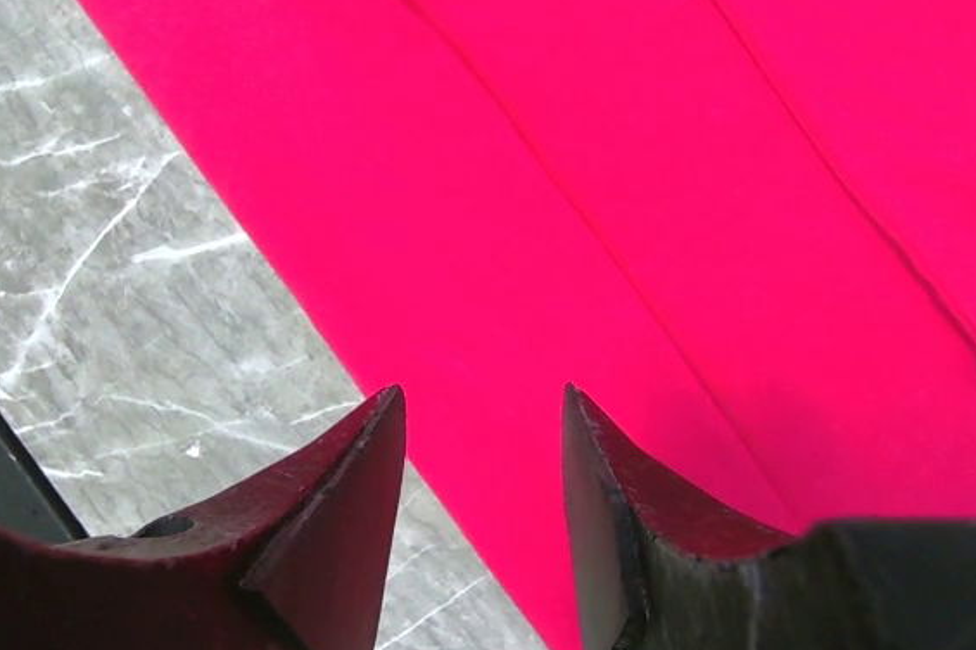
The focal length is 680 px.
What is the lateral distance, with direction, from the gripper tips to the red fabric near (x=700, y=166)?
69 millimeters right.
